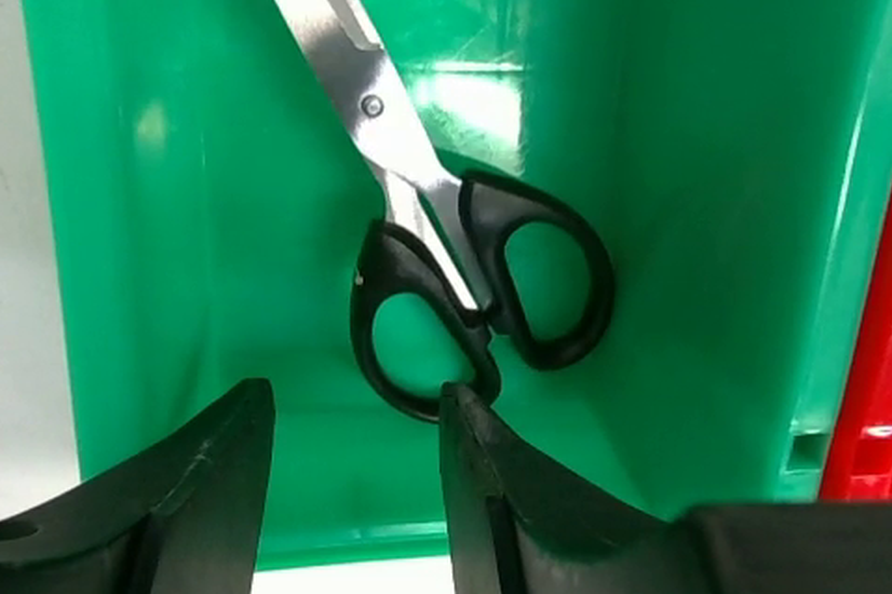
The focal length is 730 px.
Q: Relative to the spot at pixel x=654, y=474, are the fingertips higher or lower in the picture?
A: higher
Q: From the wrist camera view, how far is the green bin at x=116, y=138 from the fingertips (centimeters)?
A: 7.5
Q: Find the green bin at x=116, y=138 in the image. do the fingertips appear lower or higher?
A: lower
